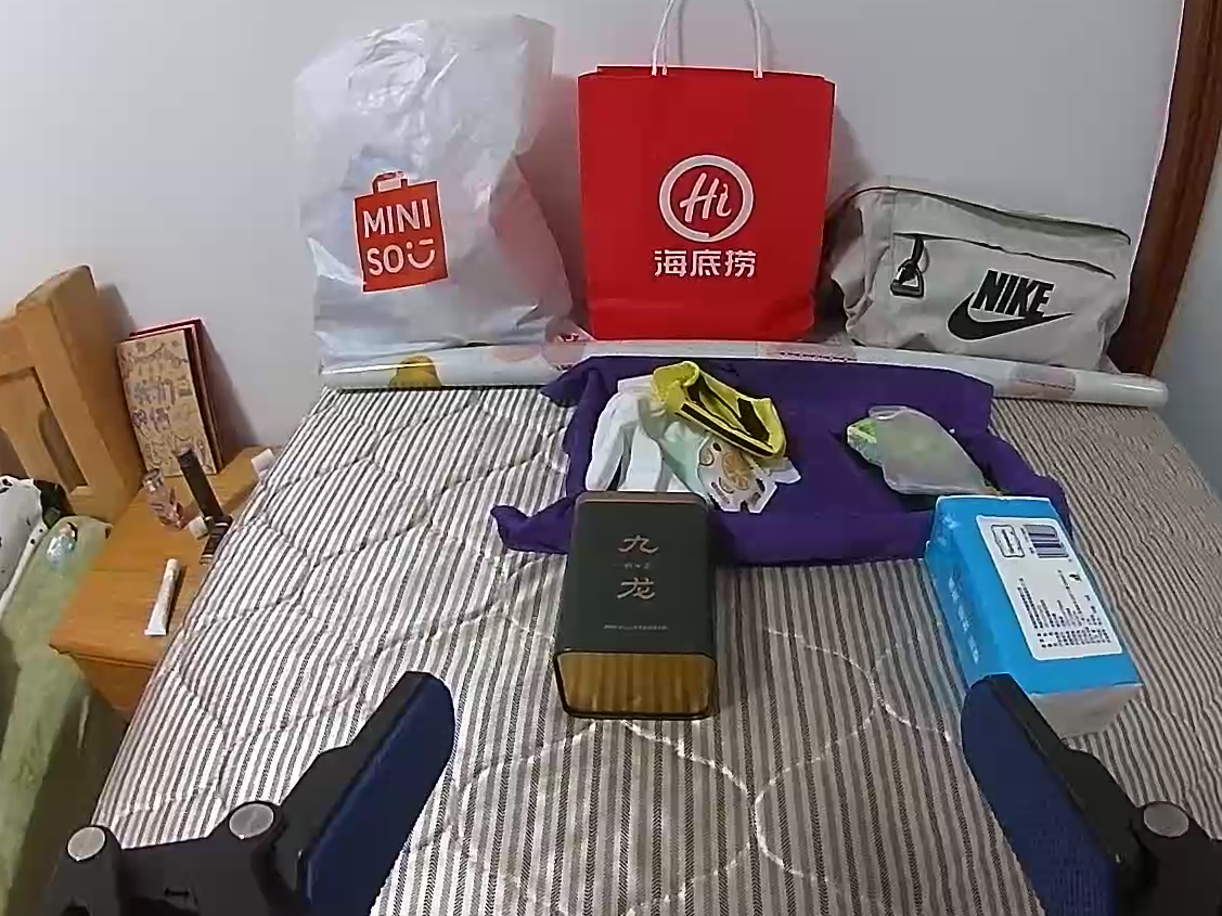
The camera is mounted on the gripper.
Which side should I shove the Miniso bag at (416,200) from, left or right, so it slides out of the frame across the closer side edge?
right
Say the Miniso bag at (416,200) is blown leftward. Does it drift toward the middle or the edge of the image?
the edge
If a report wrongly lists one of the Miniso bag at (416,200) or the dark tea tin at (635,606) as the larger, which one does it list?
the dark tea tin
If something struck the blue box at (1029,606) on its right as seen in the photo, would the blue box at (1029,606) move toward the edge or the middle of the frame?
the middle
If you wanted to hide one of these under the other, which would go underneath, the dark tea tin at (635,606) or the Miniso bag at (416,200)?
the dark tea tin
